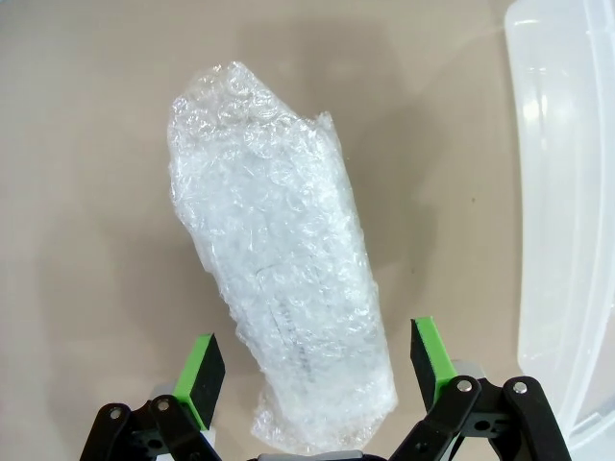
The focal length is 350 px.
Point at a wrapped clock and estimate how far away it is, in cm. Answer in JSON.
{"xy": [279, 279], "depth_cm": 11.5}
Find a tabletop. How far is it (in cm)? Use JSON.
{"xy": [96, 192], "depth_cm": 17.5}
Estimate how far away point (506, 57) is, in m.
0.177
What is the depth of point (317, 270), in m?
0.116
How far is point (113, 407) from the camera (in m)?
0.089
